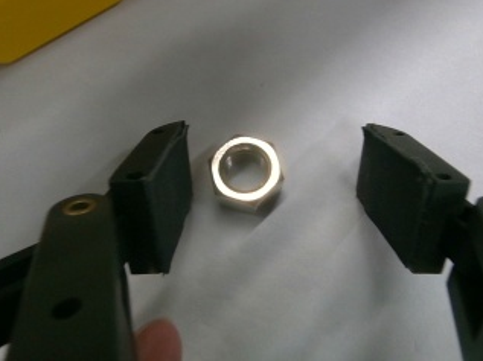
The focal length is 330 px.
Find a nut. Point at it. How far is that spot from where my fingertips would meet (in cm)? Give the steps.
Where the fingertips would meet: at (270, 163), depth: about 10.8 cm
Nut: at (246, 146), depth: about 10.0 cm
Forward = object depth - fingertip depth = 10.0 - 10.8 = -0.8 cm
Right of the fingertips: about -0.8 cm
Down from the fingertips: about -0.5 cm
Total distance = sqrt(forward^2 + right^2 + down^2) = sqrt((-0.8)^2 + (-0.8)^2 + (-0.5)^2) = 1.2 cm
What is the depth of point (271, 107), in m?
0.116
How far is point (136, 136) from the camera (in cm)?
11.2
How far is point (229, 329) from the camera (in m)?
0.094
